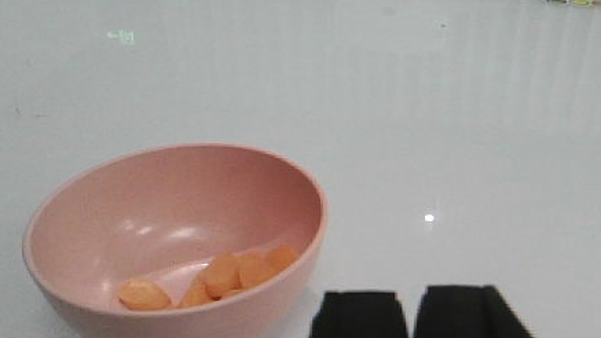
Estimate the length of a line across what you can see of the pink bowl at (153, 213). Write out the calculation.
True size: about 12.4 cm
Edge pixels: (24, 252), (318, 252)
Size in the image = 318 - 24 = 294 px
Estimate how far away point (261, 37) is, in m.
0.685
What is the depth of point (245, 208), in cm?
38.3
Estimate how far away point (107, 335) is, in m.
0.275
